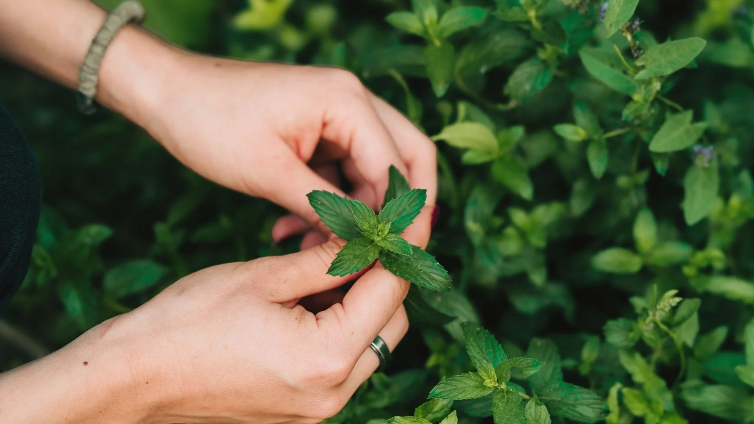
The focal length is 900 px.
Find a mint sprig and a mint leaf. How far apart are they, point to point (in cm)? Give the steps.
Mint sprig: pixel (380, 234), depth ≈ 43.9 cm
Mint leaf: pixel (669, 57), depth ≈ 44.8 cm
Gap across the image ≈ 16.8 cm
Depth gap = 44.8 - 43.9 = 0.9 cm
Total distance = sqrt(gap across the image^2 + depth gap^2) = sqrt(16.8^2 + 0.9^2) = 16.8 cm
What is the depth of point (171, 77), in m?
0.508
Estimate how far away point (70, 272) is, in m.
0.538
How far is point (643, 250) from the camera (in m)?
0.528
